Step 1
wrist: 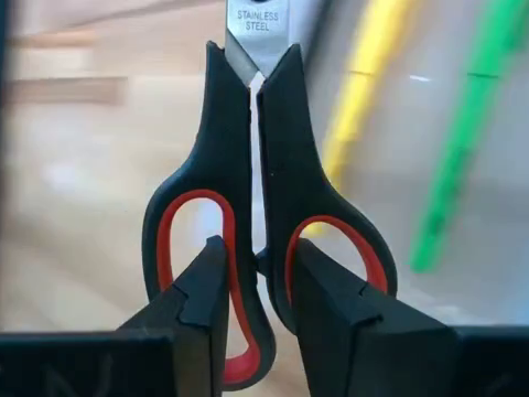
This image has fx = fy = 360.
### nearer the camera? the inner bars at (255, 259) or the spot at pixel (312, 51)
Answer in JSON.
{"estimate": "inner bars at (255, 259)"}

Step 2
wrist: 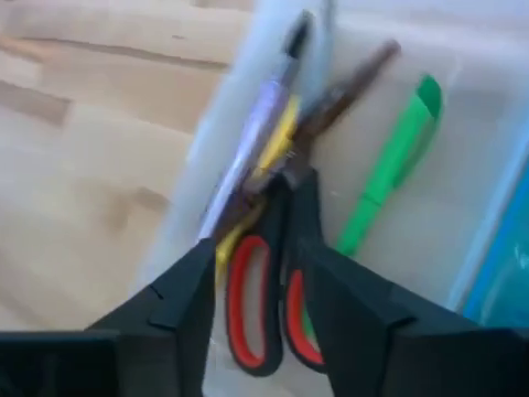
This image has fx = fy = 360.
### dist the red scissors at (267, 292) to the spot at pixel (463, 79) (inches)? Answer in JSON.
{"estimate_in": 5.5}

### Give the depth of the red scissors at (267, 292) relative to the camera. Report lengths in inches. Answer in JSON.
{"estimate_in": 6.7}

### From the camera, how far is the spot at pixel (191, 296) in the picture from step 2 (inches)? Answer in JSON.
{"estimate_in": 2.7}

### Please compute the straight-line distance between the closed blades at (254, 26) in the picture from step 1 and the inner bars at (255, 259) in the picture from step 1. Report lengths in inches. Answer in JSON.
{"estimate_in": 2.4}

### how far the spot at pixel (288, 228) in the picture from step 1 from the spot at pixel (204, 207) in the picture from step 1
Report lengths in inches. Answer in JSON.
{"estimate_in": 5.1}

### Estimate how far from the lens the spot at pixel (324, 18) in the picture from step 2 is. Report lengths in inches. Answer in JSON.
{"estimate_in": 8.4}

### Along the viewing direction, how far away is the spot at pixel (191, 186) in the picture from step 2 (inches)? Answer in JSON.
{"estimate_in": 8.8}

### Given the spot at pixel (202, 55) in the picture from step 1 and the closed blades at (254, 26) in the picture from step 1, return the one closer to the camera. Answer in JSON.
{"estimate": "closed blades at (254, 26) in the picture from step 1"}

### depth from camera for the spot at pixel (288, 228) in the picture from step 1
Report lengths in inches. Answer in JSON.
{"estimate_in": 3.7}

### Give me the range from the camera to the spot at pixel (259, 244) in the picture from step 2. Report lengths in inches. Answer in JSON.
{"estimate_in": 7.0}

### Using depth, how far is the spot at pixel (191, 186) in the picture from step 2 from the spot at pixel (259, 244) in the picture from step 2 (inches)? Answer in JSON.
{"estimate_in": 2.7}

